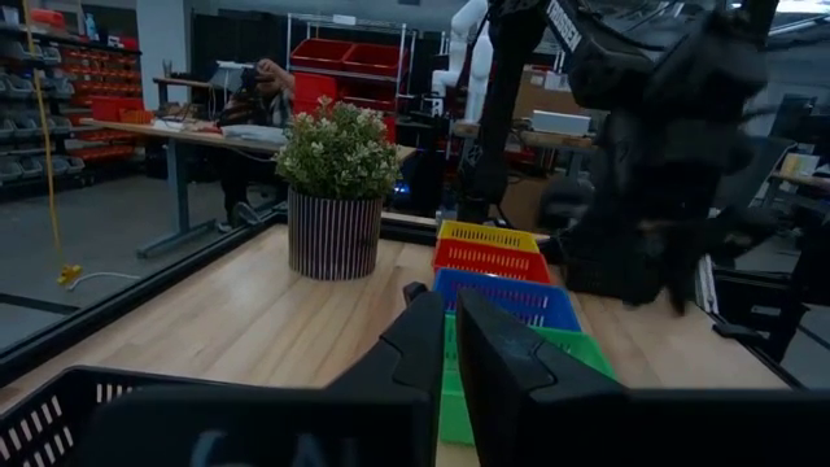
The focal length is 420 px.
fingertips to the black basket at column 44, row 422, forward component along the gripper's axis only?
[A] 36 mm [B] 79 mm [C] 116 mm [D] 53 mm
[C]

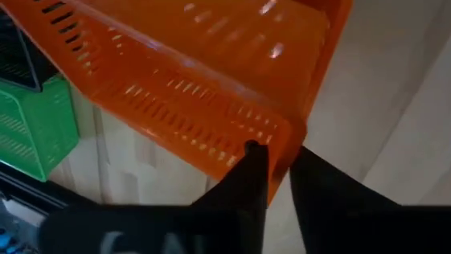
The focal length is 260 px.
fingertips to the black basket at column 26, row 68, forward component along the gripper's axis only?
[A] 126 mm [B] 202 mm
[A]

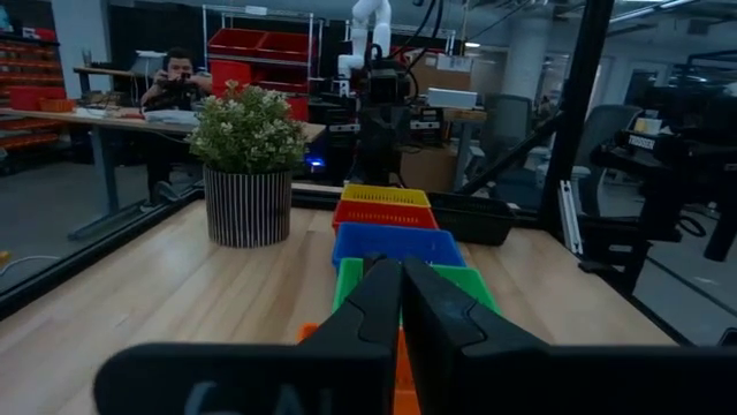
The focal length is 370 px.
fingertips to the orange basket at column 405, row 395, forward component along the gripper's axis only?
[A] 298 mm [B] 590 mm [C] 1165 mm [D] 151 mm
[D]

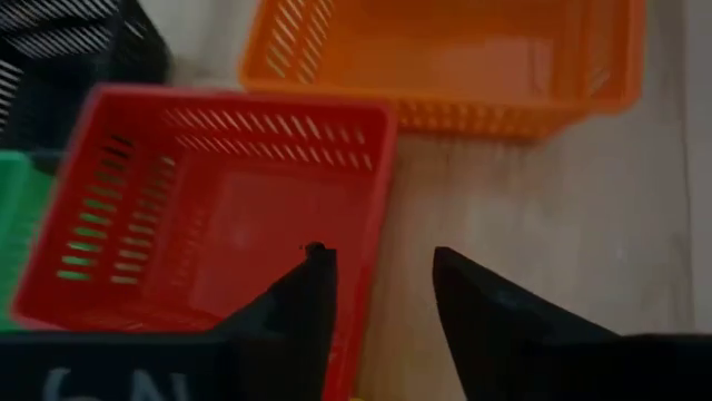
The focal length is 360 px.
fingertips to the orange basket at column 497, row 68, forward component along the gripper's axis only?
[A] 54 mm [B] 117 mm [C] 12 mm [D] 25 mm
[B]

